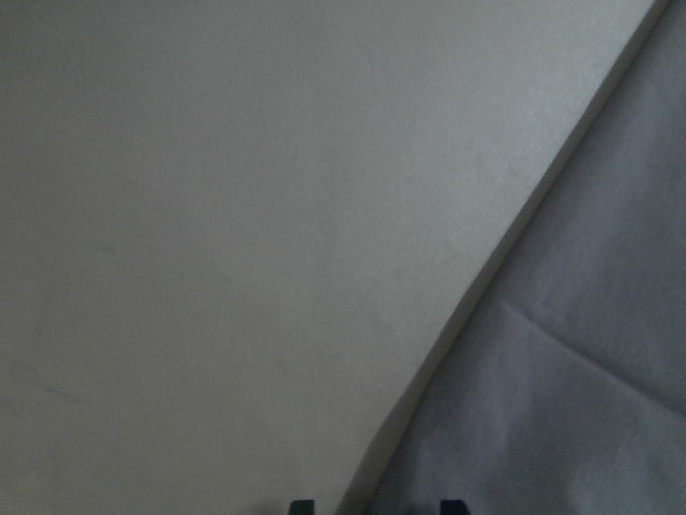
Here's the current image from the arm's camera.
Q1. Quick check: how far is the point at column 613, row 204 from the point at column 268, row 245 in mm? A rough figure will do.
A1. It's about 140 mm.

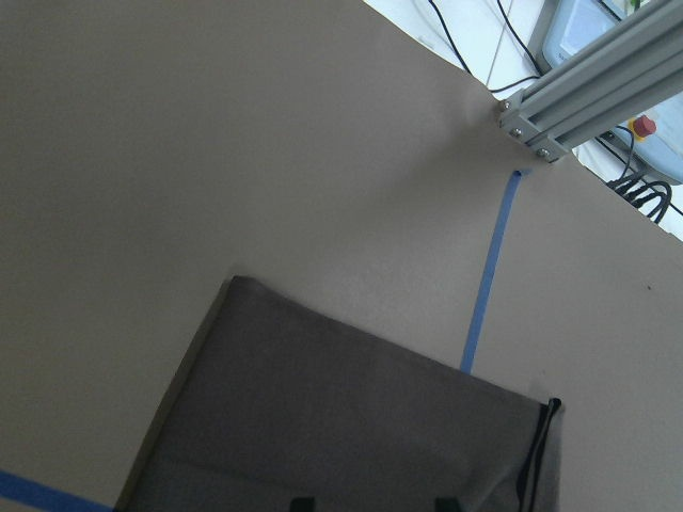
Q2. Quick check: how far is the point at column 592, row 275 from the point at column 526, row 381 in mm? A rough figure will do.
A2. It's about 134 mm.

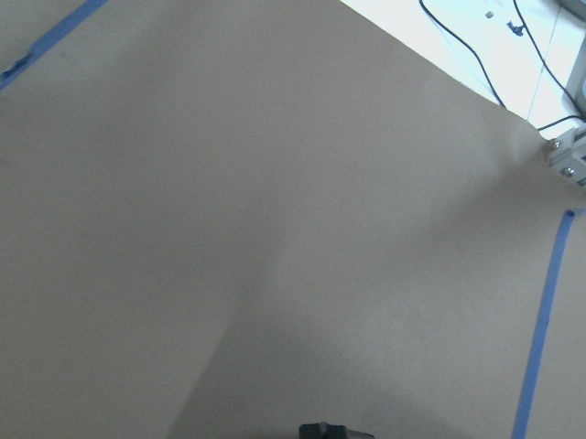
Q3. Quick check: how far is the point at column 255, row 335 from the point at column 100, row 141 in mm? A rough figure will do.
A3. It's about 153 mm.

